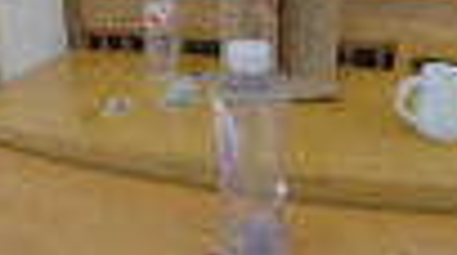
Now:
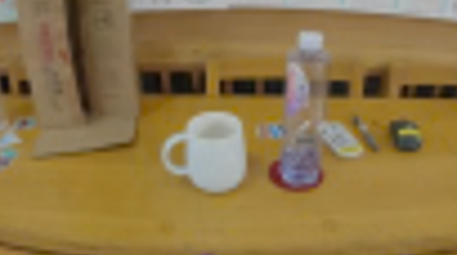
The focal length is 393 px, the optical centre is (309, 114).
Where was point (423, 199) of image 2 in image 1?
out of view
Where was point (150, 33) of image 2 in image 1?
[339, 6]
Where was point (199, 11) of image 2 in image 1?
out of view
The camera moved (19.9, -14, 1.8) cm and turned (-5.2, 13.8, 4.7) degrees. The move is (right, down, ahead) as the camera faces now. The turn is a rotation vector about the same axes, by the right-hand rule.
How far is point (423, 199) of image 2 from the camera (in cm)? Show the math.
In image 1: out of view, so can't triangulate
Estimated depth ≈ 59.9 cm
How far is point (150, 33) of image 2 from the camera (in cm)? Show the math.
In image 1: (339, 6)
Lens distortion: too large to triangulate
Estimated depth ≈ 83.2 cm
